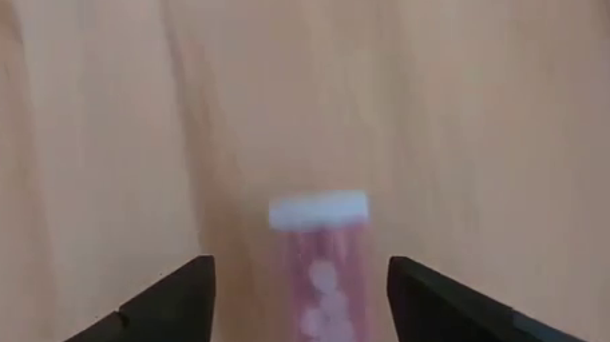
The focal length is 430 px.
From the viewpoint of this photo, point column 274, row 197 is 0.130 m away.
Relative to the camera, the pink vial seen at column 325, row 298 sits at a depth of 0.126 m.
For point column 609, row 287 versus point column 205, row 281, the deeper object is point column 609, row 287.
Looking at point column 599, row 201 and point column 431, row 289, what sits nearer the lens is point column 431, row 289.
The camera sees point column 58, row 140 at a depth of 0.127 m.
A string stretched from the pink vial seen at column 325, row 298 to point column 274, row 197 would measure 0.033 m.
